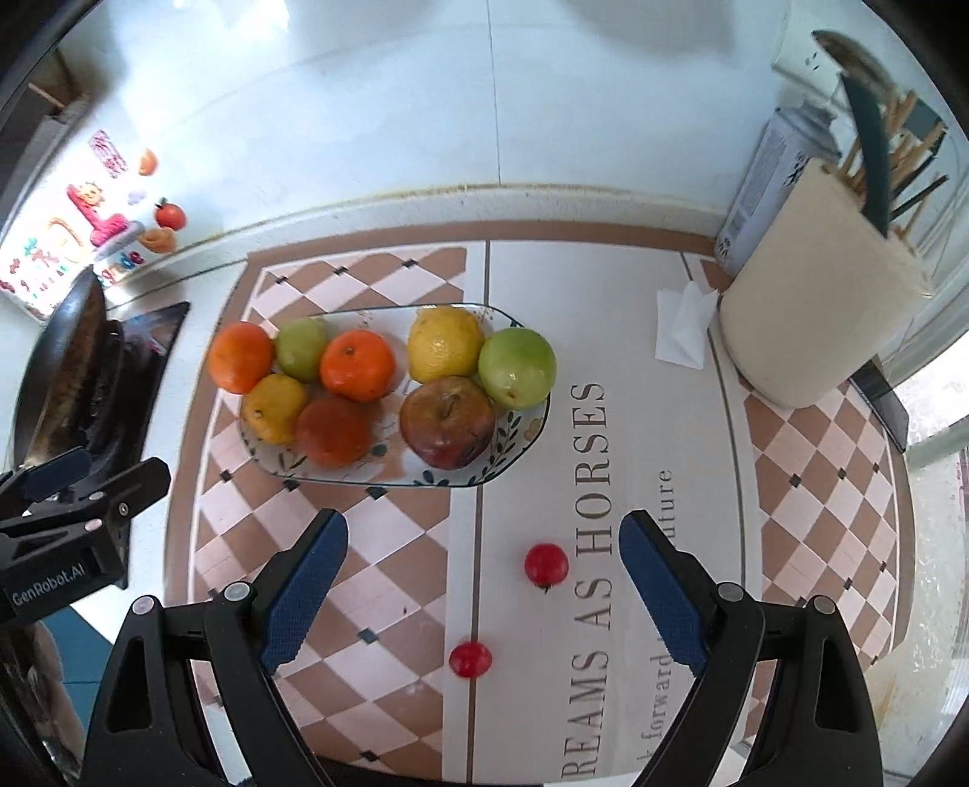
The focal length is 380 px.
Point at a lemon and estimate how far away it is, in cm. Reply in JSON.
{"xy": [446, 339], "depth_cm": 26.5}
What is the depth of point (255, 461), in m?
0.279
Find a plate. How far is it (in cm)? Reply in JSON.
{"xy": [388, 463], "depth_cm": 28.5}
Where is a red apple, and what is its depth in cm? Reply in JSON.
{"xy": [449, 416], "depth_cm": 24.3}
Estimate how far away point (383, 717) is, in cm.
22.0
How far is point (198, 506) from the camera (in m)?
0.295
